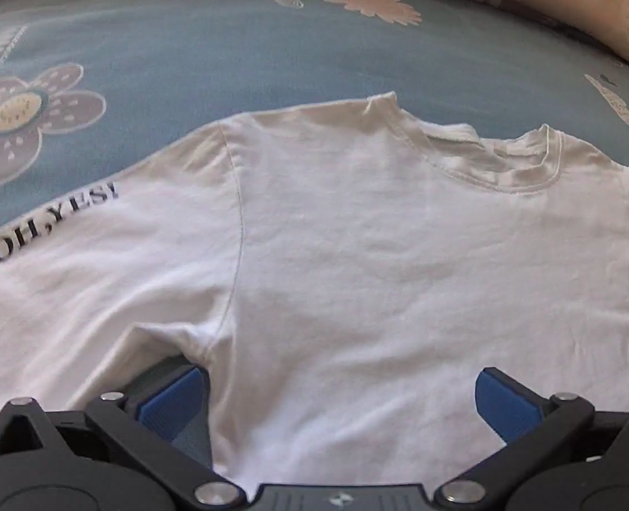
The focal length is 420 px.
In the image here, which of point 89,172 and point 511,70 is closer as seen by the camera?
point 89,172

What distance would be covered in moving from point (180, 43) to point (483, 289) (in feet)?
1.16

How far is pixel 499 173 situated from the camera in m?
0.32

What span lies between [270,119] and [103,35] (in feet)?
0.84

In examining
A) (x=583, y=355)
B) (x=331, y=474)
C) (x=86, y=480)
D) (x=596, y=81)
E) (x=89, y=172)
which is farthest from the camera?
(x=596, y=81)

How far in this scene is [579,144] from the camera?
355 mm

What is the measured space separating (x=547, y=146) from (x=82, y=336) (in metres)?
0.40

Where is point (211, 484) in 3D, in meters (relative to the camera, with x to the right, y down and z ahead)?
(-0.019, 0.040, 0.064)

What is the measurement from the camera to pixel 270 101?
0.32 m

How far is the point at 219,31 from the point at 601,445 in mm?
455

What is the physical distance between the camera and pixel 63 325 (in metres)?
0.18

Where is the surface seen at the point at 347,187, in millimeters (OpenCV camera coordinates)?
(21, -44, 270)

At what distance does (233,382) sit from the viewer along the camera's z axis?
16.9 cm

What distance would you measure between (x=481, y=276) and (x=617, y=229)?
178 millimetres

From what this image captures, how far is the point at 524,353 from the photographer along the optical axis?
0.712 feet

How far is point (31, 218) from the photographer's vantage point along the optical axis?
213mm

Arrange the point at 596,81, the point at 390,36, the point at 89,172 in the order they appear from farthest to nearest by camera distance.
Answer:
the point at 596,81 > the point at 390,36 > the point at 89,172

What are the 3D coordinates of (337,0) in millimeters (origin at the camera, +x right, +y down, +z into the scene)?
(26, -353, 503)

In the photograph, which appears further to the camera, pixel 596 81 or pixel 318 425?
pixel 596 81

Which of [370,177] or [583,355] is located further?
[370,177]

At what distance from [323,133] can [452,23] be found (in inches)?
16.00

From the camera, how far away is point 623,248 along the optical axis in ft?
0.95

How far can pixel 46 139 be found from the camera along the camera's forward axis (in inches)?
10.38
